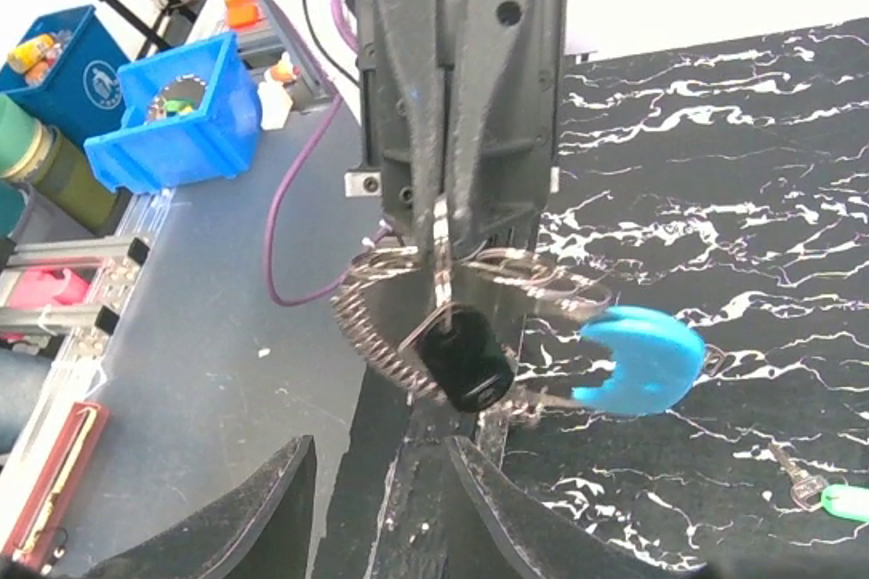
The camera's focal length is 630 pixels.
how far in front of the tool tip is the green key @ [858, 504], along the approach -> 12.0cm
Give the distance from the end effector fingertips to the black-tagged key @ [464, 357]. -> 3.3cm
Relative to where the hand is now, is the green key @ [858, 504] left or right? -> right
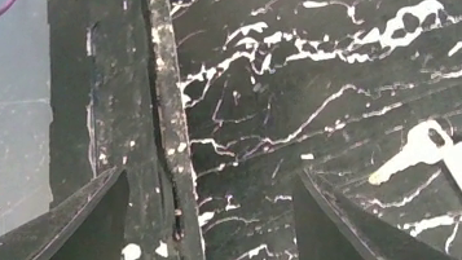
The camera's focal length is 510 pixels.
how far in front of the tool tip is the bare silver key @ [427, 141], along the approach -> 10.3cm
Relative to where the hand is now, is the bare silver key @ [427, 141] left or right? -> right
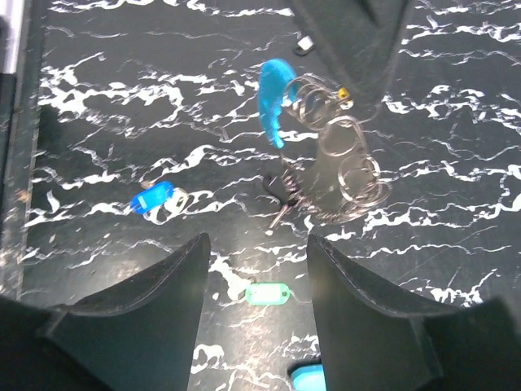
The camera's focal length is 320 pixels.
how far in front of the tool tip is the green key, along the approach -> 6.5cm
